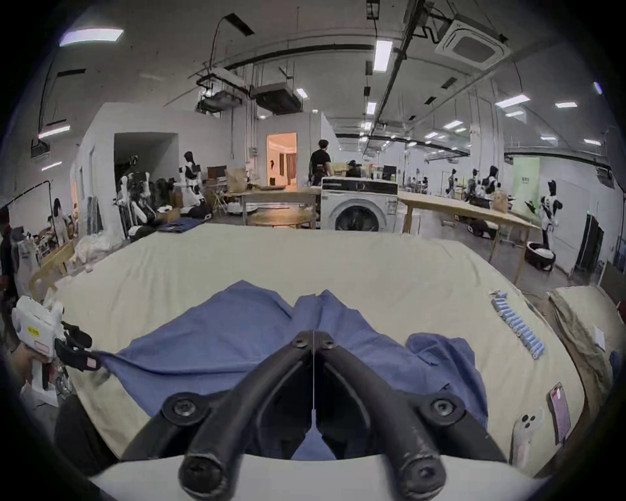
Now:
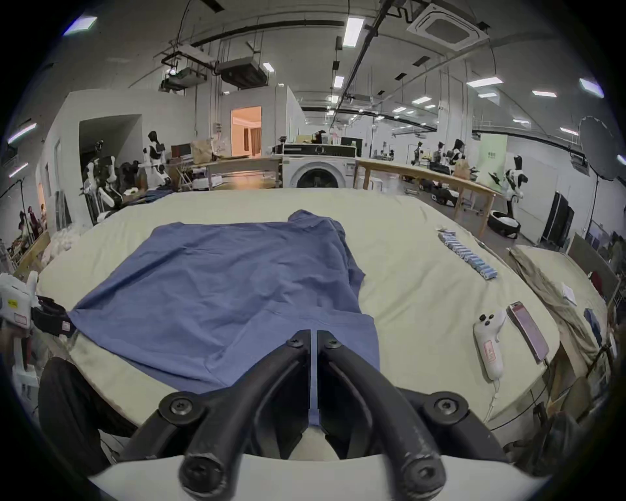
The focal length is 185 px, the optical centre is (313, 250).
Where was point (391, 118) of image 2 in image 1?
[422, 144]
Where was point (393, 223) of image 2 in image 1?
[446, 287]
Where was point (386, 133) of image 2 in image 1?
[418, 159]
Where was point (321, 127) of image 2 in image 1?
[355, 153]
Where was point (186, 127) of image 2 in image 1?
[222, 149]
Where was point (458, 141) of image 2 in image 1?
[493, 168]
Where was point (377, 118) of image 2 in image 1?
[409, 144]
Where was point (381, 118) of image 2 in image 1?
[414, 144]
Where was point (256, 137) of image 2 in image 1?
[292, 162]
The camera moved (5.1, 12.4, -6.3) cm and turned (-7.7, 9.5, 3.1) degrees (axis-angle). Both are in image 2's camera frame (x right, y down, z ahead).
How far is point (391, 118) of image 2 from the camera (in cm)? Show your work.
In image 1: (422, 144)
Lens distortion: too large to triangulate
Depth ≈ 581.7 cm
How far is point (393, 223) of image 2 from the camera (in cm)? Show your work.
In image 1: (446, 287)
Lens distortion: too large to triangulate
Depth ≈ 62.0 cm
